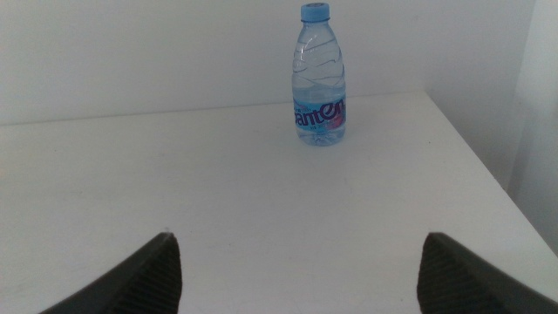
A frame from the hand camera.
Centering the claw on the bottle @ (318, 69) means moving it 37 mm right and 9 mm up.
